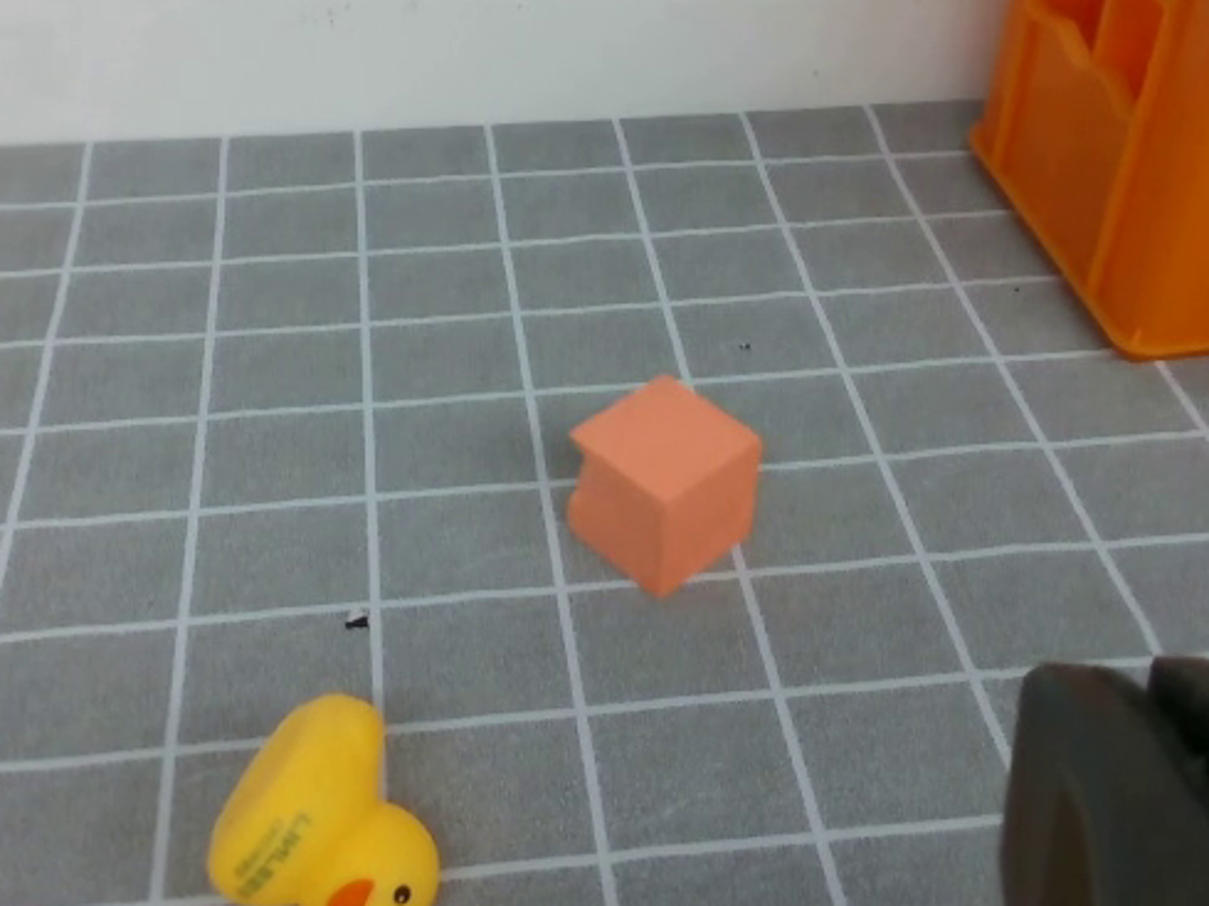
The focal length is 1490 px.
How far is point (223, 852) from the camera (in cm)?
30.7
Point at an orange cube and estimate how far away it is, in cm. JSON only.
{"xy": [667, 485], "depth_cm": 38.0}
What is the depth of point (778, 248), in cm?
52.6
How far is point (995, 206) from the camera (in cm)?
54.6
